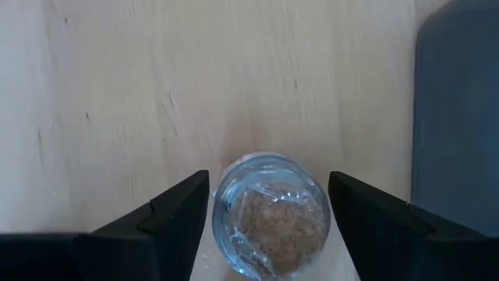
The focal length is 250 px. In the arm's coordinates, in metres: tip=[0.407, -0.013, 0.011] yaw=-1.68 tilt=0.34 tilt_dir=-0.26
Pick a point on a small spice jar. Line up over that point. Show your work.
Small spice jar: pixel (270, 209)
Spot straight below the gripper: (272, 182)
Gap right in the image ≈ -0.003 m
Gap up in the image ≈ -0.005 m
Image right, in the arm's axes = (cos(yaw), sin(yaw)) = (cos(-1.68), sin(-1.68)) = (-0.109, -0.994)
Image up, in the arm's axes = (-sin(yaw), cos(yaw)) = (0.994, -0.109)
Move = gap right * image right + gap up * image up = -0.003 * (-0.109, -0.994) + (-0.005) * (0.994, -0.109) = (-0.005, 0.004) m
Target = tip + move = (0.407, -0.013) + (-0.005, 0.004) = (0.402, -0.009) m
Distance to move = sqrt((-0.005)^2 + 0.004^2) = 0.006 m
Lined up already (within 0.02 m)? 0.006 < 0.02, so yes
